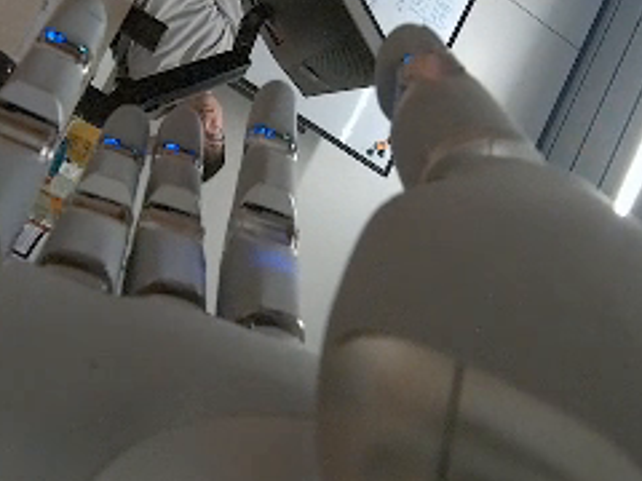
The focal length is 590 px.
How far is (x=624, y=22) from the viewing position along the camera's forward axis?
8.157 feet

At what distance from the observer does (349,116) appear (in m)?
2.18

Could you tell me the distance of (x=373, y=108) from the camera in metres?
2.20

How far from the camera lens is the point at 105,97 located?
82.7 centimetres

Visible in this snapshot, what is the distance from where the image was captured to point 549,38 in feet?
8.55

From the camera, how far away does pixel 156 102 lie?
2.886 feet

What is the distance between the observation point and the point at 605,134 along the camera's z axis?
2.31 m
